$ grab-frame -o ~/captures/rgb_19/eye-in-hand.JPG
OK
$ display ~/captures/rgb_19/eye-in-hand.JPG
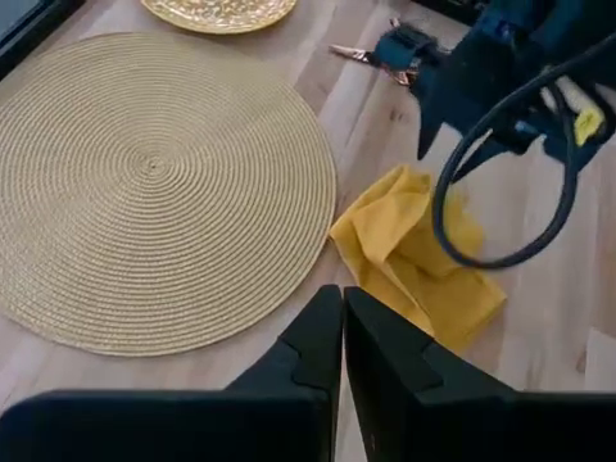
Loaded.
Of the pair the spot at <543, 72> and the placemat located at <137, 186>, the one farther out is the placemat located at <137, 186>.
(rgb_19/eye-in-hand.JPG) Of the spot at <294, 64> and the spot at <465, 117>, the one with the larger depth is the spot at <294, 64>.
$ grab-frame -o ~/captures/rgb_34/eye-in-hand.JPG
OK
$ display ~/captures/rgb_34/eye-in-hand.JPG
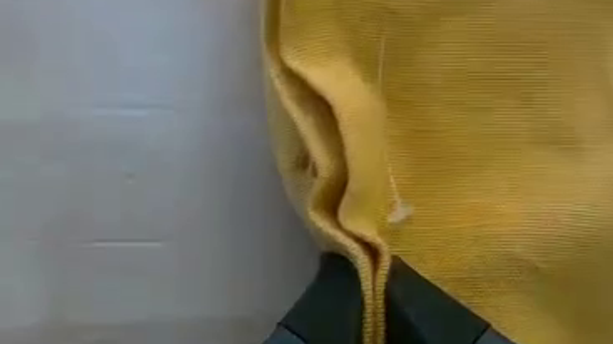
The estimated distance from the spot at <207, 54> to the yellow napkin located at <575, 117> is 8 centimetres.
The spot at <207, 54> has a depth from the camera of 12 centimetres.
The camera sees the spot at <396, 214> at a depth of 11 centimetres.
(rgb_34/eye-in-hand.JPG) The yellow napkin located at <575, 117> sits 12 centimetres from the camera.
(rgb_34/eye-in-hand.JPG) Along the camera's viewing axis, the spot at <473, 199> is 12 centimetres out.
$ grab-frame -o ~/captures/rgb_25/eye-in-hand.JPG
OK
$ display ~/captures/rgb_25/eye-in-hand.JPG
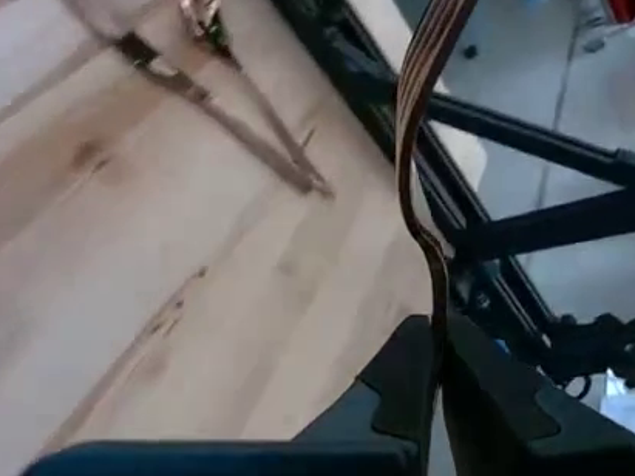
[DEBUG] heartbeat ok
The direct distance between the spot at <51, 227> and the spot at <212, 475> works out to 29 centimetres.
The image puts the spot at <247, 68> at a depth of 41 centimetres.
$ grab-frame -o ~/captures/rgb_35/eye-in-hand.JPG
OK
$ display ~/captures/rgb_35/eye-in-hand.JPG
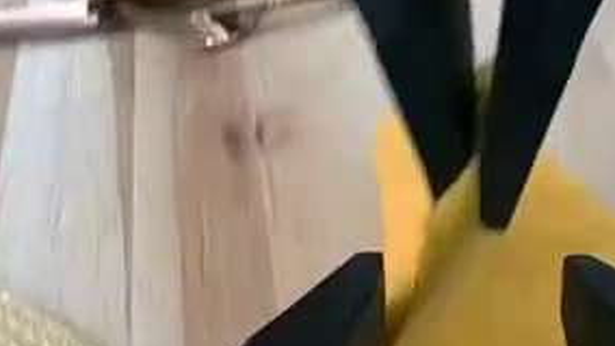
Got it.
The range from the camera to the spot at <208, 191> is 26 centimetres.
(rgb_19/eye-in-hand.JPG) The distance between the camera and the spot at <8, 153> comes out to 39 centimetres.
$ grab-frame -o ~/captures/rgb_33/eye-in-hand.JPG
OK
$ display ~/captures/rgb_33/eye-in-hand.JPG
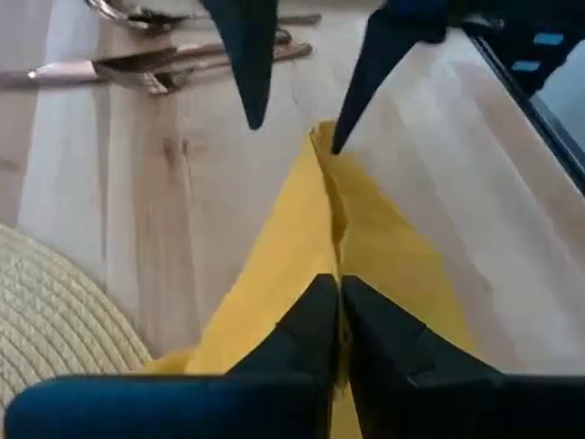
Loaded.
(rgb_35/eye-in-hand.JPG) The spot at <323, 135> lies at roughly 28 centimetres from the camera.
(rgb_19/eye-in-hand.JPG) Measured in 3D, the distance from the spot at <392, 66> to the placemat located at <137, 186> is 26 centimetres.
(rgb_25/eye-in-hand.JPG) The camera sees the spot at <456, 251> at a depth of 57 centimetres.
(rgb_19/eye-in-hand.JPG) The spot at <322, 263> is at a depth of 41 centimetres.
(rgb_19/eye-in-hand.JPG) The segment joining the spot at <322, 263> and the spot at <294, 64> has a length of 26 centimetres.
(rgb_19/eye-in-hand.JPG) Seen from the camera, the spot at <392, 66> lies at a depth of 34 centimetres.
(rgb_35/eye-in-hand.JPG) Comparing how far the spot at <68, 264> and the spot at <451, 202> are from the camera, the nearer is the spot at <451, 202>.
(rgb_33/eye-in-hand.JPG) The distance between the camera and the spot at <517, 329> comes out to 24 centimetres.
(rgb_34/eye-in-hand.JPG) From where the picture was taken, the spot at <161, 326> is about 12 centimetres away.
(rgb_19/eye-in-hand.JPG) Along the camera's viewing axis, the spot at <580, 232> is 48 centimetres out.
